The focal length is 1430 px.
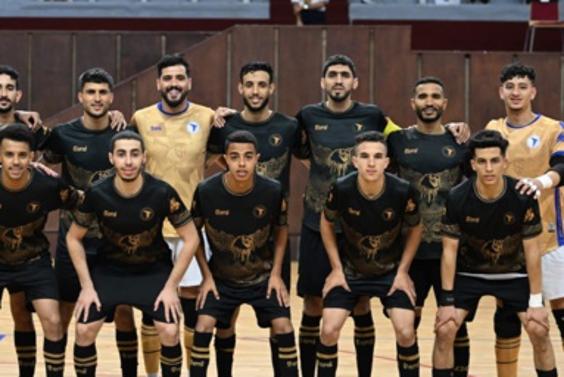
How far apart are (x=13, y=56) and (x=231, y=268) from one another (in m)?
10.4

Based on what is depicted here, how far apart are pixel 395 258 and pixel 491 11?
12503 mm

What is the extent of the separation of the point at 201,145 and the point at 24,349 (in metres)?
1.58

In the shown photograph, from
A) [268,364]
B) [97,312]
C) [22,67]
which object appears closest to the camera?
[97,312]

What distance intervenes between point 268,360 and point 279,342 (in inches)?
98.5

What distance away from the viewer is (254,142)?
779 centimetres

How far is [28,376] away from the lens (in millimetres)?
8281

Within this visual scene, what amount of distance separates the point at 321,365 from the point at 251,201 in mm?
998

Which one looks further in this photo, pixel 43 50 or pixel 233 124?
pixel 43 50

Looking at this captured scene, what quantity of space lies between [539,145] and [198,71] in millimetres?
9086

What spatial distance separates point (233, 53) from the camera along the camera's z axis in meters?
16.8

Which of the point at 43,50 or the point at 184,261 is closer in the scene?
the point at 184,261

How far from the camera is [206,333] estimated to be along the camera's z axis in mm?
7811

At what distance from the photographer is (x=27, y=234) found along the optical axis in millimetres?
7784

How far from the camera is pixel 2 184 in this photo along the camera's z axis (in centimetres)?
768

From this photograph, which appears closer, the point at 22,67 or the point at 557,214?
the point at 557,214

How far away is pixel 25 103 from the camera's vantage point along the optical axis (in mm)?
17625

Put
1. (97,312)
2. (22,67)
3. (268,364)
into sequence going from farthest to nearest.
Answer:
1. (22,67)
2. (268,364)
3. (97,312)

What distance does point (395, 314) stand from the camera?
25.6ft

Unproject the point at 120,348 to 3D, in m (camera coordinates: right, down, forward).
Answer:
(-0.95, 0.94, 8.39)

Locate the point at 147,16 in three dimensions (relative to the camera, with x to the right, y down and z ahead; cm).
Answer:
(-186, -238, 1974)

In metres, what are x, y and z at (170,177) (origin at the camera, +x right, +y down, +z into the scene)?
(-0.66, -0.06, 8.37)

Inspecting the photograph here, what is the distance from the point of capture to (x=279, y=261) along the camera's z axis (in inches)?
312
